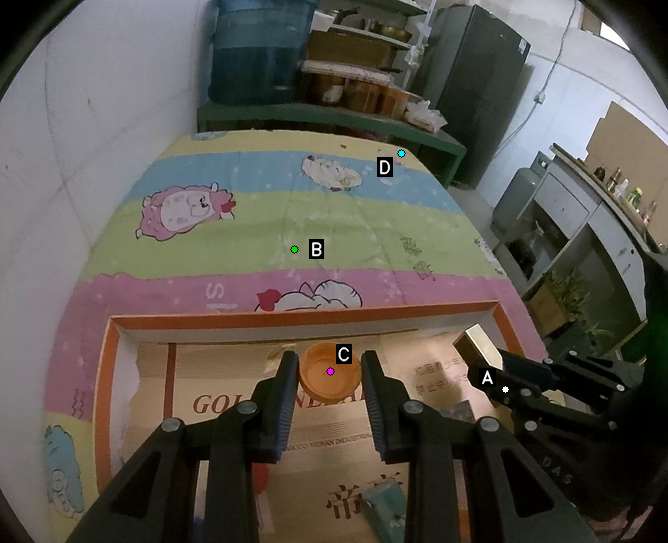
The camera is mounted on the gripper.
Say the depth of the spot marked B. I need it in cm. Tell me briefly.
23 cm from the camera.
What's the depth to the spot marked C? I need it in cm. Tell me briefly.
Approximately 12 cm.
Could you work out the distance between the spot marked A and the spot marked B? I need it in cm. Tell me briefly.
It comes to 20 cm.
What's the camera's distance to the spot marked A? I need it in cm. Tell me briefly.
Approximately 12 cm.
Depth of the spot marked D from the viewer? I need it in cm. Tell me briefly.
I'd estimate 47 cm.
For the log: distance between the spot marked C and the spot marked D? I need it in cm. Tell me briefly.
Close to 50 cm.
